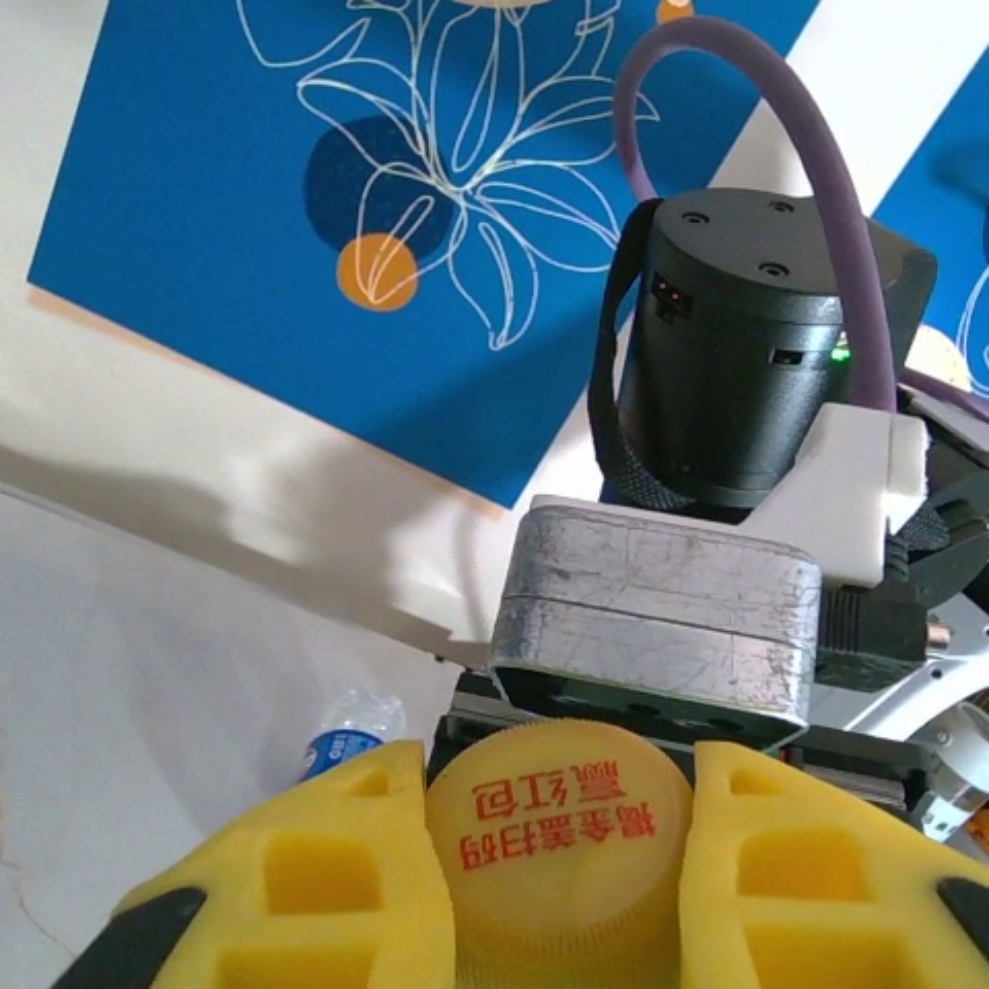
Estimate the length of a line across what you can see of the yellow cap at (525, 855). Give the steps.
Physical size ≈ 2.1 cm
Edges: (437, 855), (683, 855)
Apparent size = 683 − 437 = 246 px
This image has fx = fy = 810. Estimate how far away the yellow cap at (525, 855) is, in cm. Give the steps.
Distance = focal length × physical size ÷ apparent size = 810 × 2.1 ÷ 246 = 6.9 cm
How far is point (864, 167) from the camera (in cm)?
60.5
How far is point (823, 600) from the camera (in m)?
0.107
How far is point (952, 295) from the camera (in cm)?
65.2
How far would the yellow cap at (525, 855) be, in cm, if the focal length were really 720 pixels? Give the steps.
Distance = focal length × physical size ÷ apparent size = 720 × 2.1 ÷ 246 = 6.1 cm
